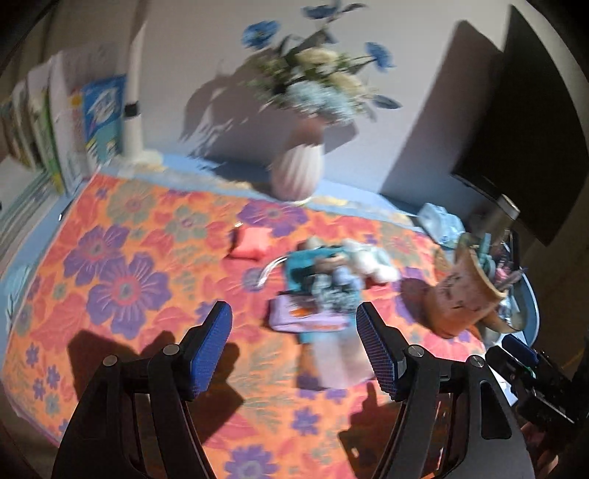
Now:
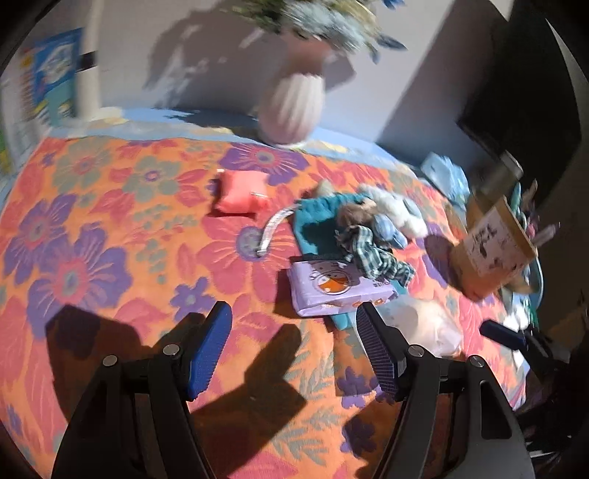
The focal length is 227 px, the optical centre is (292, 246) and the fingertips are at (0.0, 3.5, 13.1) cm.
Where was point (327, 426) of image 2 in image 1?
[284, 407]
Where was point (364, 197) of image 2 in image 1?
[339, 251]
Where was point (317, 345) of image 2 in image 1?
[286, 350]
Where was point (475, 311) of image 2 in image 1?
[443, 346]
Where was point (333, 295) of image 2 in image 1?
[298, 318]
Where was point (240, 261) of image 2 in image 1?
[244, 291]
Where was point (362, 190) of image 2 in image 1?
[342, 244]
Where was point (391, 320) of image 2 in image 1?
[344, 341]
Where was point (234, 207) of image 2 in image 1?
[244, 254]
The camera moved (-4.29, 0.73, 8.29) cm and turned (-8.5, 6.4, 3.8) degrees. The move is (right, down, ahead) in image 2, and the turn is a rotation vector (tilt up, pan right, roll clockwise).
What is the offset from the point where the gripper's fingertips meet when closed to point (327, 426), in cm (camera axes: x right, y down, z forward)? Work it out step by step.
In image 1: (284, 407)
Lens distortion: too large to triangulate
Depth by eye ≈ 11.3 cm
Right of the camera ≈ 2.3 cm
Down from the camera ≈ 11.9 cm
From the fingertips = (right, down, depth) - fingertips = (2.3, 11.9, 11.3) - (0.0, 3.5, 13.1) = (2.3, 8.4, -1.8) cm
Between the fingers? no
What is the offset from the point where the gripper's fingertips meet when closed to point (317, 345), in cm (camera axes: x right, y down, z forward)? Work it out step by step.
In image 1: (286, 350)
Lens distortion: small
With the camera's turn undone = (286, 350) rotated by (8.5, -6.4, -3.8) degrees = (267, 313)
Shift in x = 267 - 317 = -50 px
Pixels from centre = 267 - 292 = -25 px
Depth = (focal length * move right - pixels from centre * move ahead) / shift = (227 * (-4.29) - (-25) * 8.29) / (-50) = (-973.83 - (-207.25)) / (-50) = -766.58 / (-50) = 15.3 cm
Right of the camera ≈ 1.8 cm
Down from the camera ≈ 7.2 cm
From the fingertips = (right, down, depth) - fingertips = (1.8, 7.2, 15.3) - (0.0, 3.5, 13.1) = (1.8, 3.7, 2.2) cm
Between the fingers? no
